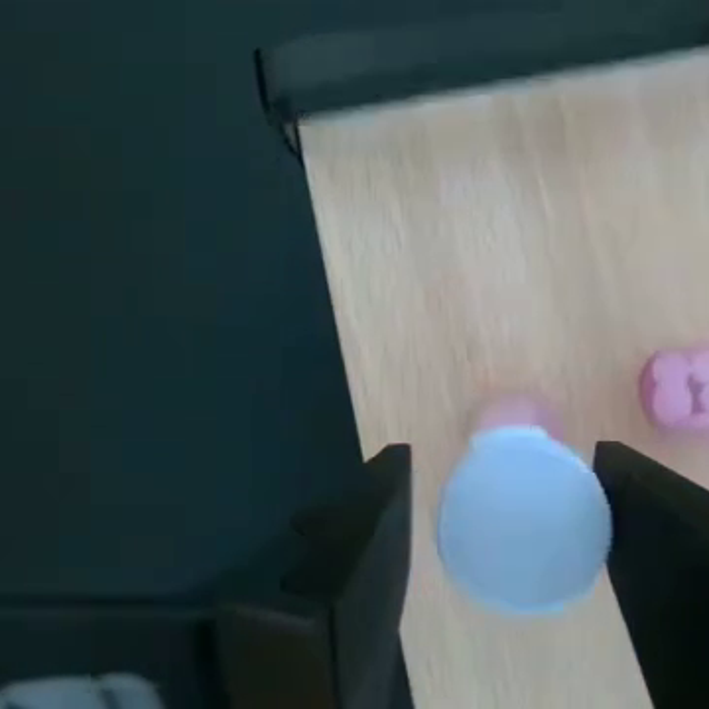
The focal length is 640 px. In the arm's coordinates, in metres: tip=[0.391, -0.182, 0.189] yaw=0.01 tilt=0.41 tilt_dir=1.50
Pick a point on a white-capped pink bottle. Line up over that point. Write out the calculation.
White-capped pink bottle: at (526, 516)
Where the gripper would land: (500, 466)
Offset right in the picture ≈ 0.001 m
Offset up in the picture ≈ -0.004 m
Picture right, in the arm's axes = (cos(yaw), sin(yaw)) = (cos(0.01), sin(0.01)) = (1.000, 0.010)
Picture up, in the arm's axes = (-sin(yaw), cos(yaw)) = (-0.010, 1.000)
Move = offset right × picture right + offset up × picture up = 0.001 × (1.000, 0.010) + (-0.004) × (-0.010, 1.000) = (0.001, -0.004) m
Target = tip + move = (0.391, -0.182) + (0.001, -0.004) = (0.392, -0.186) m
Distance to move = √(0.001² + (-0.004)²) = 0.004 m
Lined up before the move (within 0.02 m)? 0.004 < 0.02, so yes
